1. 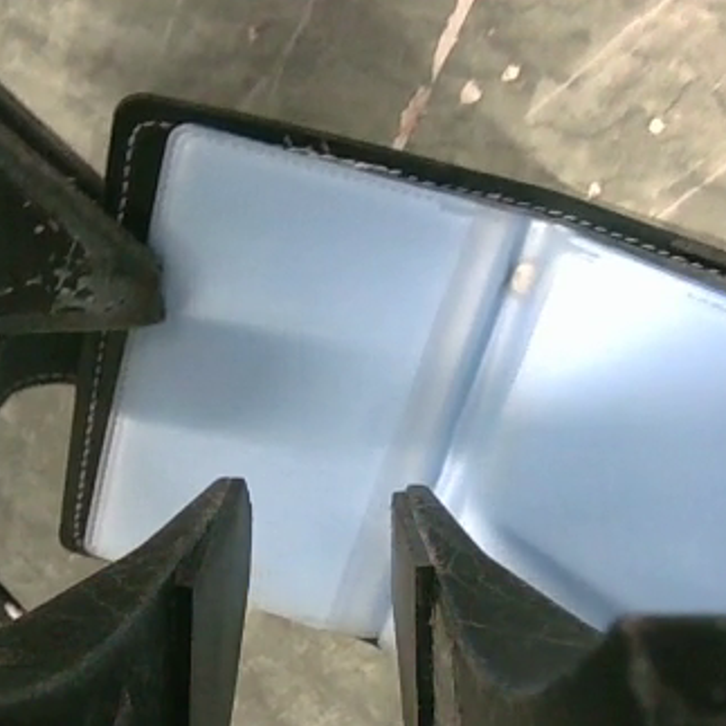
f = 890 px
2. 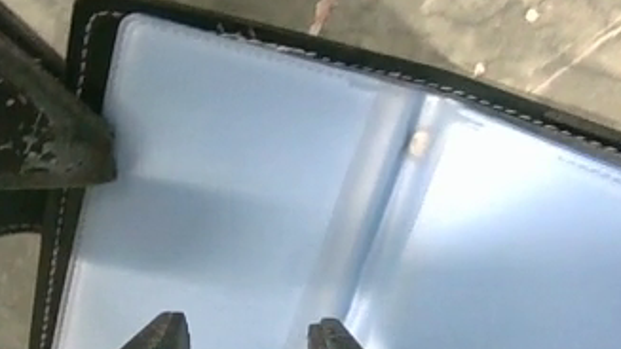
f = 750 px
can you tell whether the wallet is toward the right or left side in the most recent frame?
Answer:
Right
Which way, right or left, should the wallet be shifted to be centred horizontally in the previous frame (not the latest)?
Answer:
Left
